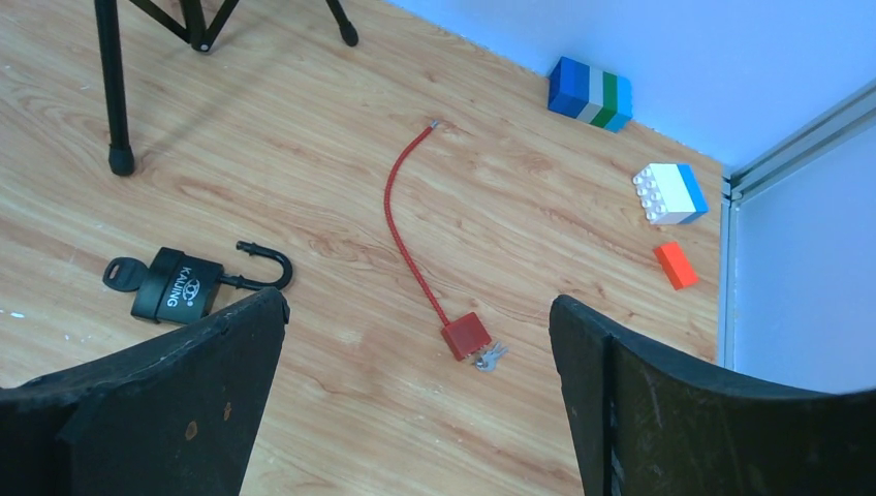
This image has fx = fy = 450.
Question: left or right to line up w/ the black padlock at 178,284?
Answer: left

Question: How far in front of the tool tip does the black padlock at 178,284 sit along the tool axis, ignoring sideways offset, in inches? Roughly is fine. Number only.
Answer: 4

